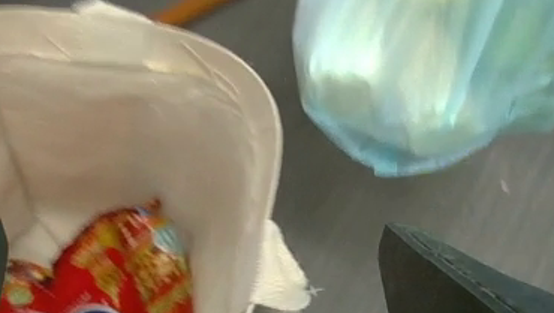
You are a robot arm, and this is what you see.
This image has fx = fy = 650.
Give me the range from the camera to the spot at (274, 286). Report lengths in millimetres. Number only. 259
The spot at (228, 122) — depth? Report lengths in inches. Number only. 13.5
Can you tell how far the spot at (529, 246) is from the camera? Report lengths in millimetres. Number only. 551
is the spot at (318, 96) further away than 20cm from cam yes
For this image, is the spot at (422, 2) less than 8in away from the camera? no
